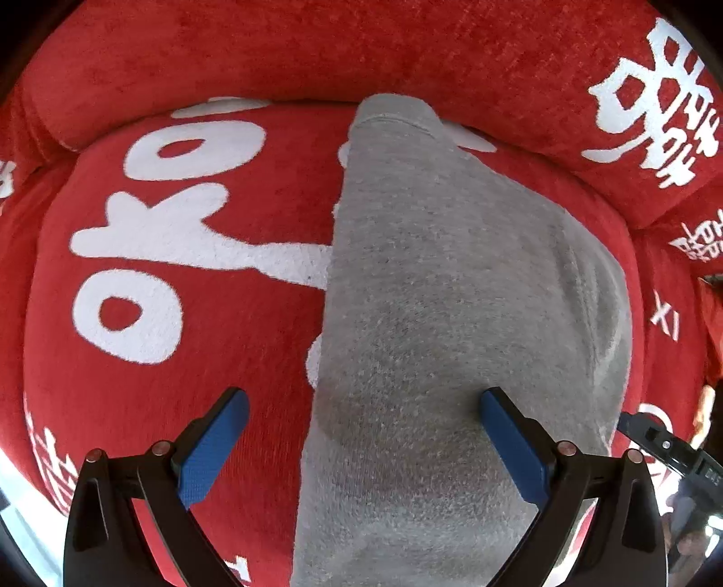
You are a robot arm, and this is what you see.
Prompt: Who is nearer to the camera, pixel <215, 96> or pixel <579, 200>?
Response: pixel <215, 96>

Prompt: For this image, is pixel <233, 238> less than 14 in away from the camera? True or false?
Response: true

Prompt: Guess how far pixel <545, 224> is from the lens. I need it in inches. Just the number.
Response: 5.4

